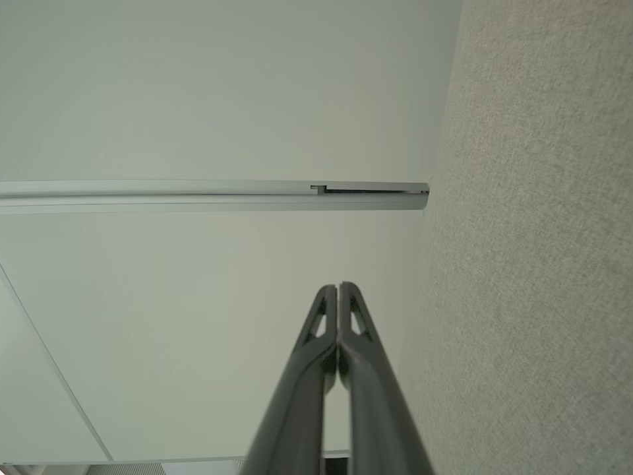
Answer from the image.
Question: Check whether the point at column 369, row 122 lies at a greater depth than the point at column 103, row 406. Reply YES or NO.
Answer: NO

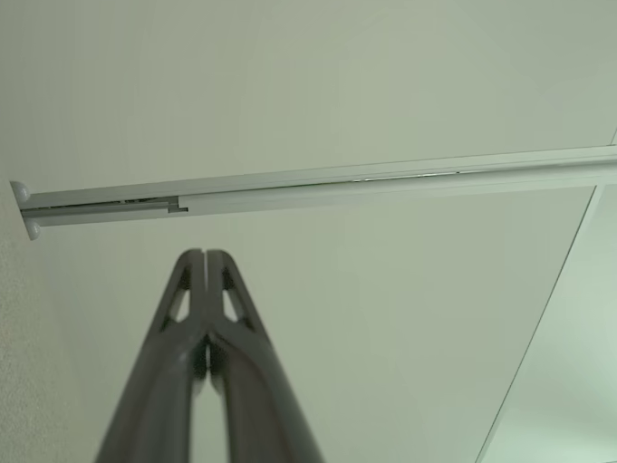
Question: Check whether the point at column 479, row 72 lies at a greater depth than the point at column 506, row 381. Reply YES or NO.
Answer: NO

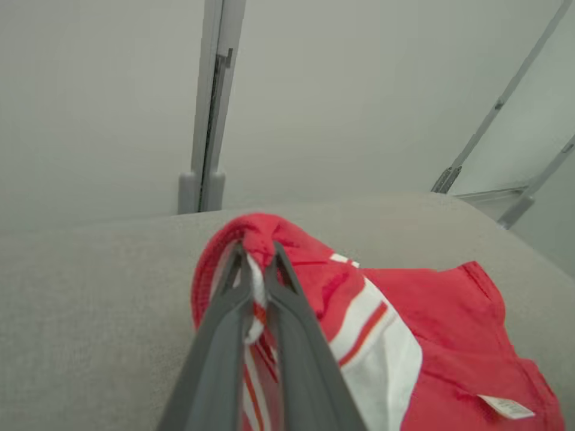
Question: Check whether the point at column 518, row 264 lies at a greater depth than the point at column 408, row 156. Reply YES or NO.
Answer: NO

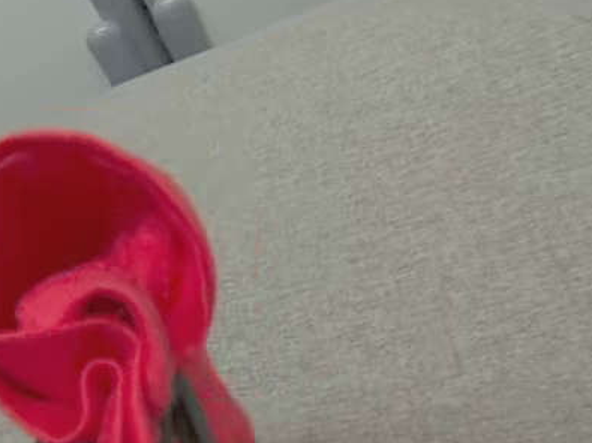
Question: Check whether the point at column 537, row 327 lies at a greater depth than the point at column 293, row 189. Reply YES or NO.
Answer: NO

